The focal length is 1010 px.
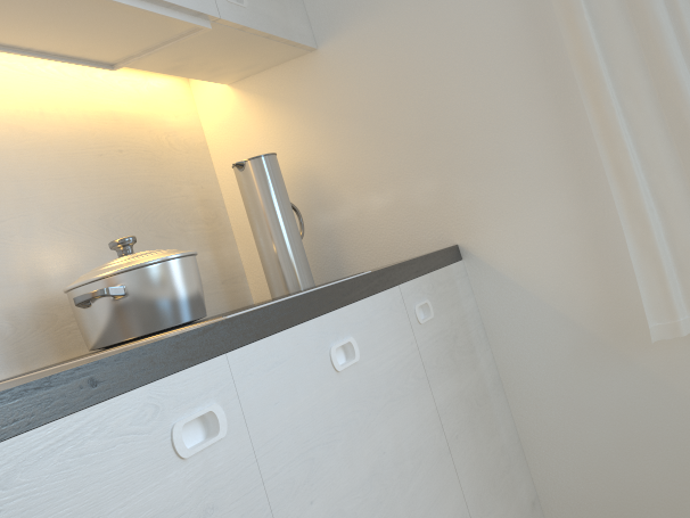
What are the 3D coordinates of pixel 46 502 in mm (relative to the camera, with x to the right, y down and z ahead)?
(-260, 212, 873)

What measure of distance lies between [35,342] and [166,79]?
1038 millimetres

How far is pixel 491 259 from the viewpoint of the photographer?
256cm

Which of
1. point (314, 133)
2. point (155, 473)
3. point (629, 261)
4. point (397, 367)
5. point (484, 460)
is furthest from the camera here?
point (314, 133)

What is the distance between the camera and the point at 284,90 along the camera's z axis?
2.70 meters

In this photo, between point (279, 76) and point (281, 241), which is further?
point (279, 76)

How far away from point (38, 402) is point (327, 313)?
0.76 m

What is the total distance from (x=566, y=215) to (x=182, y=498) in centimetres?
162

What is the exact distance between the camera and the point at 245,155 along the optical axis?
9.01 ft

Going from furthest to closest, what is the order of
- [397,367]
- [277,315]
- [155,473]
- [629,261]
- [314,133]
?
1. [314,133]
2. [629,261]
3. [397,367]
4. [277,315]
5. [155,473]

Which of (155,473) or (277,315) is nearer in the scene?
(155,473)

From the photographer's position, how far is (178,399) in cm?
112

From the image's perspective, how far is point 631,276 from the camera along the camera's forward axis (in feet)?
8.07

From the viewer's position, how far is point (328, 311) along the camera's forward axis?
162cm

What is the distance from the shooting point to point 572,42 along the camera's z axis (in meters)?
2.39

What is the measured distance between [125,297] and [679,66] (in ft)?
4.38

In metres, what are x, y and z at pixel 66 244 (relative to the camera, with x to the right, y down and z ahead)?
(-0.57, -0.03, 2.03)

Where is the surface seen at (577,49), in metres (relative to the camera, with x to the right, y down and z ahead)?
(0.54, -0.49, 2.38)

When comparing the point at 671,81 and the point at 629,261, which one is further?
the point at 629,261

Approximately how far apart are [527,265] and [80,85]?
1.16 meters

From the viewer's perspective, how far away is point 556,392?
8.33 feet

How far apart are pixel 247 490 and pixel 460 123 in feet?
5.02

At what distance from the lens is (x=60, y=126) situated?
6.96ft
